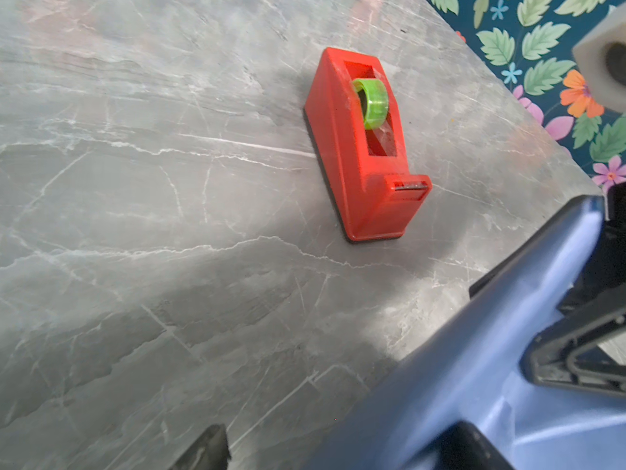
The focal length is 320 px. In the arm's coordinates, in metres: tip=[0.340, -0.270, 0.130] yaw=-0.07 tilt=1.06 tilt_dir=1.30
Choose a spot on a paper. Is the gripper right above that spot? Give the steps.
Paper: pixel (446, 382)
Spot straight below the gripper: (271, 458)
Offset right in the picture ≈ 0.019 m
Offset up in the picture ≈ 0.012 m
Picture right, in the arm's axes = (cos(yaw), sin(yaw)) = (cos(-0.07), sin(-0.07)) = (0.998, -0.070)
Picture up, in the arm's axes = (-sin(yaw), cos(yaw)) = (0.070, 0.998)
Move = offset right * picture right + offset up * picture up = 0.019 * (0.998, -0.070) + 0.012 * (0.070, 0.998) = (0.020, 0.011) m
New position = tip + move = (0.340, -0.270) + (0.020, 0.011) = (0.360, -0.259) m
Distance to move = sqrt(0.020^2 + 0.011^2) = 0.023 m
Lined up (within 0.02 m)? 0.023 >= 0.02, so no
